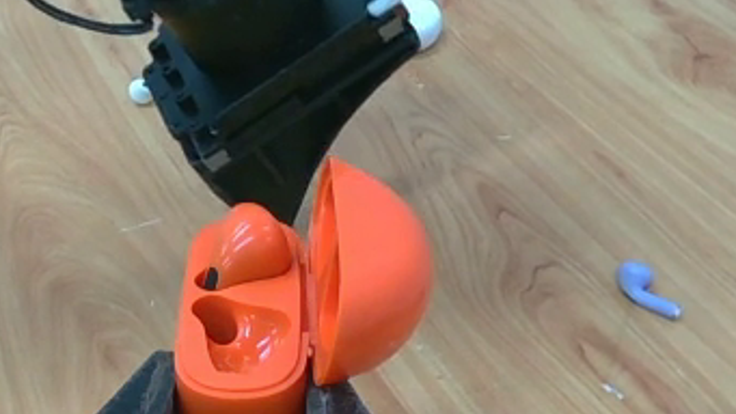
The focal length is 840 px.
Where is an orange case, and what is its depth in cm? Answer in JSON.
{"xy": [326, 305], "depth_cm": 12.4}
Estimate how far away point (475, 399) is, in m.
0.346
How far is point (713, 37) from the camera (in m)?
0.502
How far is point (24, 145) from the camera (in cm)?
48.4
